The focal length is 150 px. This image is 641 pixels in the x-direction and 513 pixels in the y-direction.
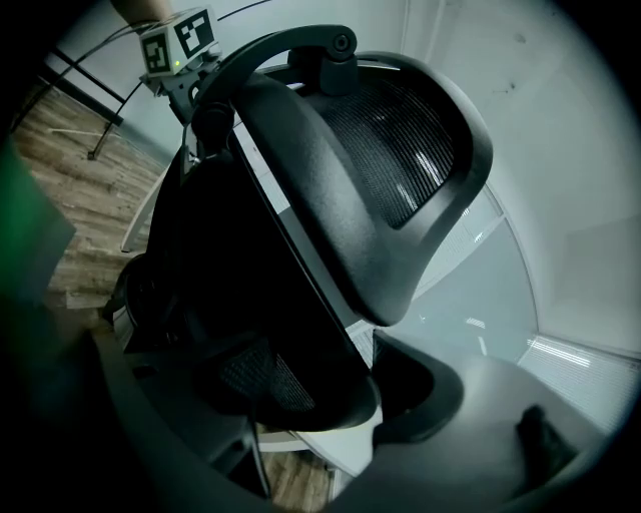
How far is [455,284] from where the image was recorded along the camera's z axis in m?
0.803

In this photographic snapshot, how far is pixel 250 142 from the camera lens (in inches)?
69.29

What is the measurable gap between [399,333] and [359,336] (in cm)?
25.3

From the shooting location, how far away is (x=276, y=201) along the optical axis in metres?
1.015

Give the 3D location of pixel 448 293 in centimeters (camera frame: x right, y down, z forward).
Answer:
(81.4, 24.4, 80.4)

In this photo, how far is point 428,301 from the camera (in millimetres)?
819

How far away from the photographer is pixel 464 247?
81.4cm

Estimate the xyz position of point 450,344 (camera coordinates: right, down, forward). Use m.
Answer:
(0.868, 0.605, 0.761)

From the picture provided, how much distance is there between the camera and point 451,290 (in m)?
0.803

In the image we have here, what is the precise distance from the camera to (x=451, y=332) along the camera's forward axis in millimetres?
771

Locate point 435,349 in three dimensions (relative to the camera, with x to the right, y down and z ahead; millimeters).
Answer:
(747, 623, 774)

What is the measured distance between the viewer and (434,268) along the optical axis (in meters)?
0.833

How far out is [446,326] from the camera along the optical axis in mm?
782
